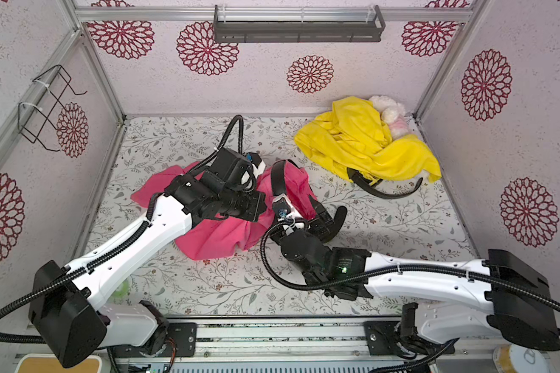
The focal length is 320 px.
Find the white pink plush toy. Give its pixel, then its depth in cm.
(392, 112), 102.6 cm
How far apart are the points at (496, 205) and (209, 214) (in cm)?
83.3
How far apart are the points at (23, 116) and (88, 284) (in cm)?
50.4
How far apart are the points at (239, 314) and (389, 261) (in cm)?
43.6
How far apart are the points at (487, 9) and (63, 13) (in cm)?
122.7
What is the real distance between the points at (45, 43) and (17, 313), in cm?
71.0
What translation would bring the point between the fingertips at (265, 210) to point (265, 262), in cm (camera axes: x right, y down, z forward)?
-0.2, 7.4, -13.6
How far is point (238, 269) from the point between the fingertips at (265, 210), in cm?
22.0
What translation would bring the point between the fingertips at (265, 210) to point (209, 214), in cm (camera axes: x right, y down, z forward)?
-10.4, -3.4, -20.4
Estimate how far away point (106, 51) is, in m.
1.054
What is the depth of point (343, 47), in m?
1.058
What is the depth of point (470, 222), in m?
0.987
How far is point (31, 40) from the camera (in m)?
0.784
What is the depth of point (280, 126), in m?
1.203
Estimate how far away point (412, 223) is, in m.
0.950
